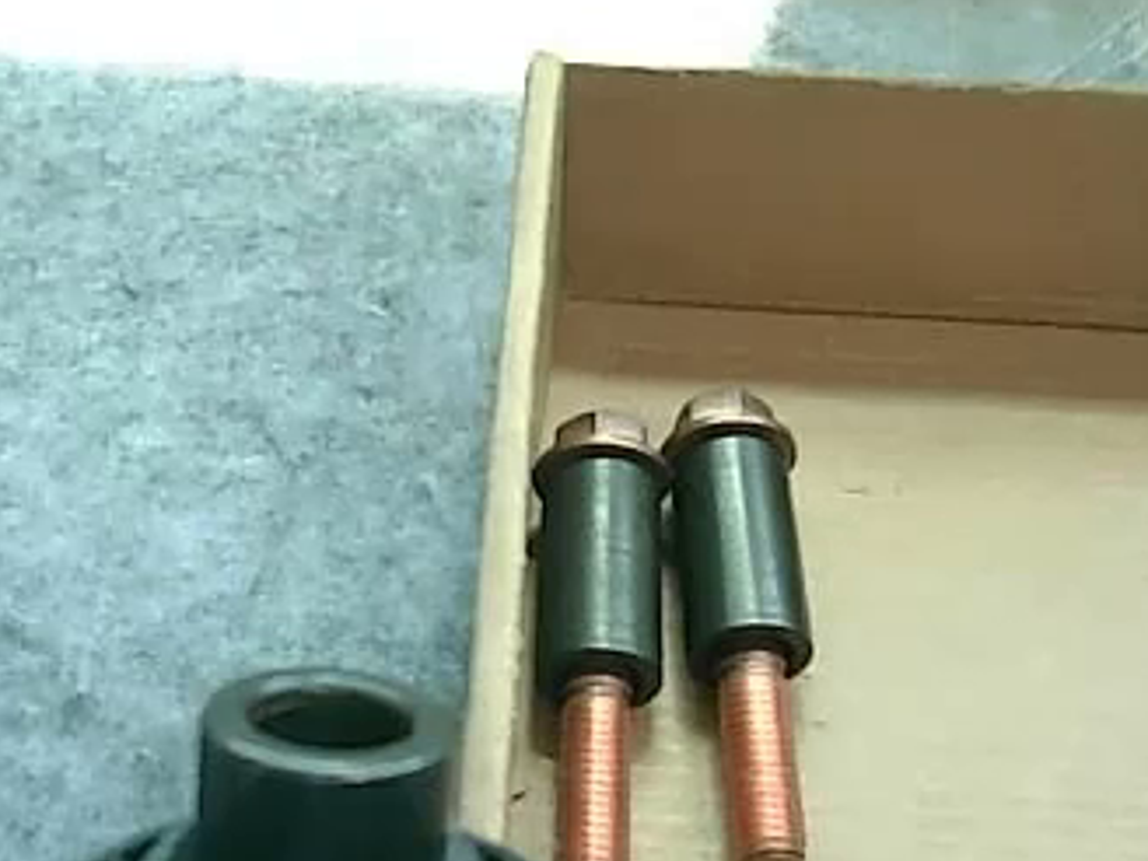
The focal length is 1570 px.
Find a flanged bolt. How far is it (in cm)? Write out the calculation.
Location: (743, 582)
Endpoints: (687, 640), (809, 628)
Size in pixels = √((809 - 687)² + (640 - 628)²) = 123 px
Real size ≈ 1.7 cm
Depth = focal length × real size / size in pixels = 1570 × 1.7 / 123 = 21.7 cm
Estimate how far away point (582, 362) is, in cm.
26.9
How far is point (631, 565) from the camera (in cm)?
22.5
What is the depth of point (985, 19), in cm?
32.9
